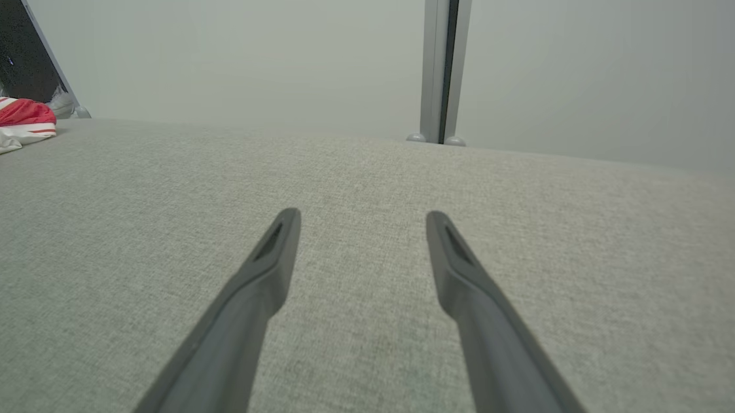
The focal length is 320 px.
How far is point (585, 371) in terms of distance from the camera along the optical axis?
0.118 meters

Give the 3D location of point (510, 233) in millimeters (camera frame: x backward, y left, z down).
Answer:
(-181, -81, 15)

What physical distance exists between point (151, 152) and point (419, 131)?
41.9 centimetres

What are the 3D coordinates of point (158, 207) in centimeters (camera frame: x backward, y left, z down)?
(-21.6, 14.3, 0.1)

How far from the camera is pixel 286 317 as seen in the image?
14.2cm

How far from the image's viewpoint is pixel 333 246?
0.580 feet

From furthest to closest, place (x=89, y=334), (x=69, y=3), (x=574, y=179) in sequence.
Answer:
(x=69, y=3) → (x=574, y=179) → (x=89, y=334)

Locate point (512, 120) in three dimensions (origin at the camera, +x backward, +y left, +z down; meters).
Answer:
(-0.517, -0.235, -0.140)

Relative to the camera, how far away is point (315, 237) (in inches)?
7.20

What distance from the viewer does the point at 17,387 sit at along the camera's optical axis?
0.121 m

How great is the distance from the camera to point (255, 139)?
32.8cm

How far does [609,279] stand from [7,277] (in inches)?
12.57

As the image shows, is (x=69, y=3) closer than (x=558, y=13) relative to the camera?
No

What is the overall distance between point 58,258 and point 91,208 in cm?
5.2

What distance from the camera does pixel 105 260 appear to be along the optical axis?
0.176 meters

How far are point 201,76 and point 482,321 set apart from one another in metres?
0.768

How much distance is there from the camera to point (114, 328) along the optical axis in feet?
0.462

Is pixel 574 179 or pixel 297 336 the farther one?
pixel 574 179

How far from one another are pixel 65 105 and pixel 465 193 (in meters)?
1.958

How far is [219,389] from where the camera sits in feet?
0.184

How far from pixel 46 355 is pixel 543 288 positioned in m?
0.224

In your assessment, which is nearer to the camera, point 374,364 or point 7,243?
point 374,364

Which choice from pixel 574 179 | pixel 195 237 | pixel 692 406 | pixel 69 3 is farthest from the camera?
pixel 69 3
